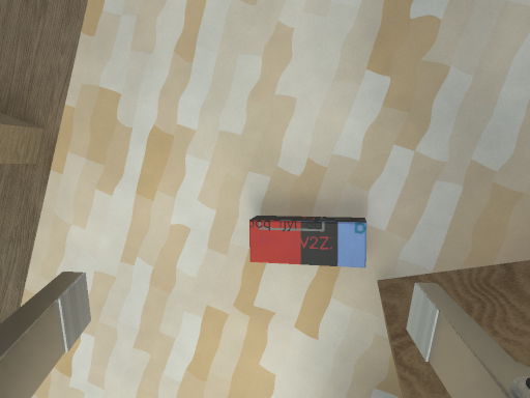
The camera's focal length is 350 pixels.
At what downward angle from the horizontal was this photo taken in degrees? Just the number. 76
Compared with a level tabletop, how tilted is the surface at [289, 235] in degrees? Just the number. 0
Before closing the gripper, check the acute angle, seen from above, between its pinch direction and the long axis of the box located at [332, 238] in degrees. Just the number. 3
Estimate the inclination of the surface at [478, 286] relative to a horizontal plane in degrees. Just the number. 76
